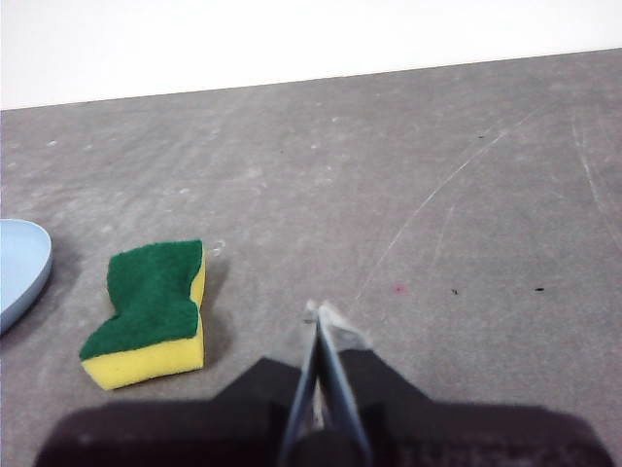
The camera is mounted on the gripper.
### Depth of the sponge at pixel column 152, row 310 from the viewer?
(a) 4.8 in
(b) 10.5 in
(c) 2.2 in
b

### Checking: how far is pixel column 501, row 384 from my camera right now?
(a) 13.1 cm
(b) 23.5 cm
b

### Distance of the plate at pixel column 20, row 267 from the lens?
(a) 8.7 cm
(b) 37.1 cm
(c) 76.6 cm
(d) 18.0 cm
b

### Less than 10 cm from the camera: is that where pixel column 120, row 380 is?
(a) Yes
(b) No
b

